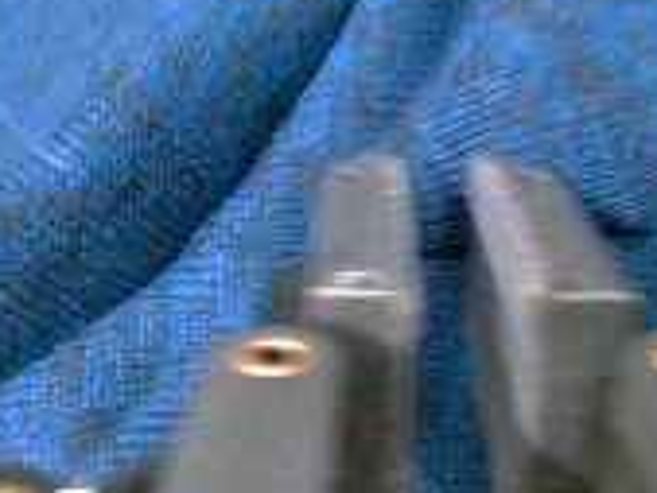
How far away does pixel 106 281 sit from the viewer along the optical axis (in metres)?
0.113

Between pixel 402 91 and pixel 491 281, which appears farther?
pixel 402 91

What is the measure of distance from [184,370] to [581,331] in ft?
0.162

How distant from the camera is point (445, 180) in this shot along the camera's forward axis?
9.9cm

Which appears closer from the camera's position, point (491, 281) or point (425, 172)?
point (491, 281)

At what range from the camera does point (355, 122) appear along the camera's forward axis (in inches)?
4.36

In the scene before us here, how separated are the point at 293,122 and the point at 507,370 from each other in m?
0.053

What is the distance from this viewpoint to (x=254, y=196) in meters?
0.113

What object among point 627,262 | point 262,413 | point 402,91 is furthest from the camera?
point 402,91

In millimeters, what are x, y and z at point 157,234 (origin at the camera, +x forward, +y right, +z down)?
(115, -23, -2)

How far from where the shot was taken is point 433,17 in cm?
11.5

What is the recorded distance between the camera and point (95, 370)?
4.23 inches

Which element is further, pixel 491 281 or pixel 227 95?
pixel 227 95

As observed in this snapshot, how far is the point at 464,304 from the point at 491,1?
45mm

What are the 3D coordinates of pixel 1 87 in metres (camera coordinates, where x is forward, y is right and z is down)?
(0.158, -0.061, -0.030)

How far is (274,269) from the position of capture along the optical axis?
0.104 m

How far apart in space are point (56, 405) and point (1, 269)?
0.018 m

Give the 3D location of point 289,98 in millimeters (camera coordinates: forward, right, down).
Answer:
(119, -5, -21)

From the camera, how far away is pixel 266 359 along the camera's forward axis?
7.1cm

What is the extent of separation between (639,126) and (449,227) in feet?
0.078

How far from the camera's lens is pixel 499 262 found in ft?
0.262

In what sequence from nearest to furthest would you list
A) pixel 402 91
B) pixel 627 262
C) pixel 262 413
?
pixel 262 413 < pixel 627 262 < pixel 402 91
